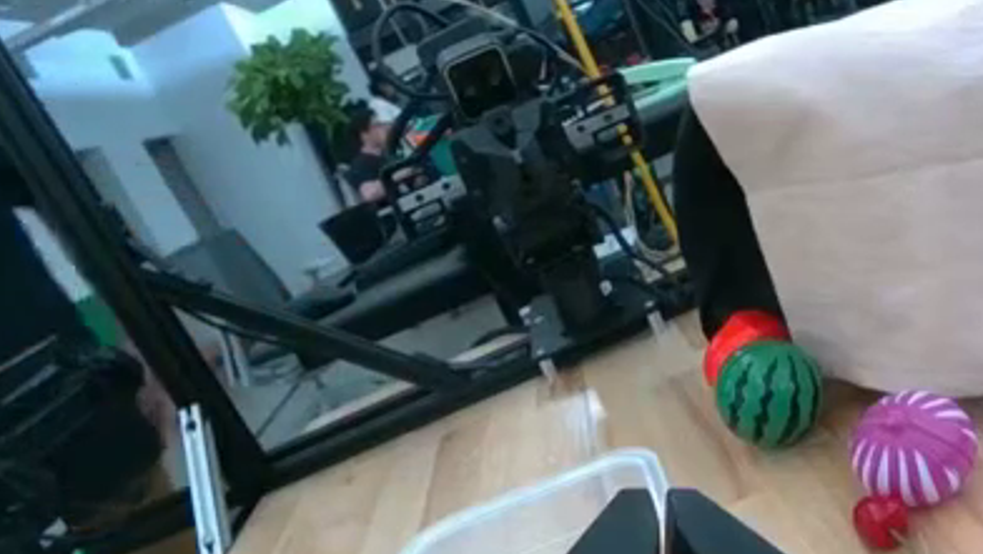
Question: A card covers exactly one half of the image, left or right. Which half must it be if the magenta-and-white striped ball is showing?
Answer: left

Question: In a left-to-right mirrored copy of this picture, which half holds the magenta-and-white striped ball: right or left?
Answer: left

